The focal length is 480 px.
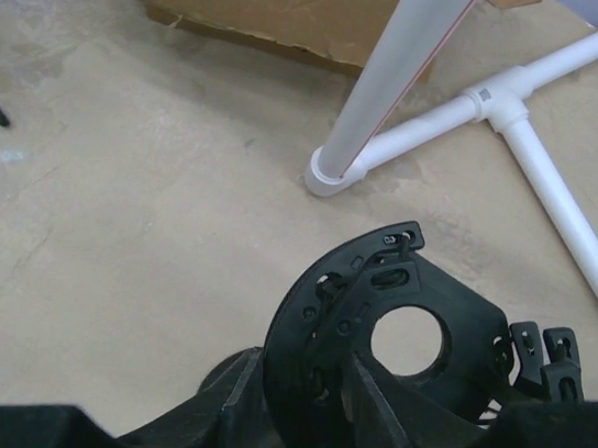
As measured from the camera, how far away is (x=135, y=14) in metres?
0.438

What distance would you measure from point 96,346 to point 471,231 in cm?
33.2

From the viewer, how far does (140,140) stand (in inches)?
16.20

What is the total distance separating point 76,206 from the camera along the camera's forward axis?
39.1cm

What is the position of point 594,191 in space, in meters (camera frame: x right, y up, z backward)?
(0.291, 0.032, -0.460)

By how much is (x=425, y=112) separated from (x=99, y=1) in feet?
1.033

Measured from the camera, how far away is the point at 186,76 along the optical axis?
0.431m

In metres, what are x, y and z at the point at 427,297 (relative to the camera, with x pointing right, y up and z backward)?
(0.041, -0.024, -0.152)

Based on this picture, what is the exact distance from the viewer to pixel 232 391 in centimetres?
9.8

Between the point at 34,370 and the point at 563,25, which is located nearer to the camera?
the point at 34,370

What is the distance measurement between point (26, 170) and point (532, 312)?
45.0 centimetres

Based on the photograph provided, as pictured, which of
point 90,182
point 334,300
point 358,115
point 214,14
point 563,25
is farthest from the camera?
point 563,25

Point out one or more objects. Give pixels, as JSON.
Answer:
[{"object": "black shock mount", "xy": [378, 336]}]

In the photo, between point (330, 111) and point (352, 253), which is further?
point (330, 111)

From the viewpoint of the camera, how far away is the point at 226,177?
1.358 ft

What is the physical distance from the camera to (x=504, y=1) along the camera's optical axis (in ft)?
1.095

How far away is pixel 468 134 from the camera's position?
454mm

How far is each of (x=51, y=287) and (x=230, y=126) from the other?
0.642 feet
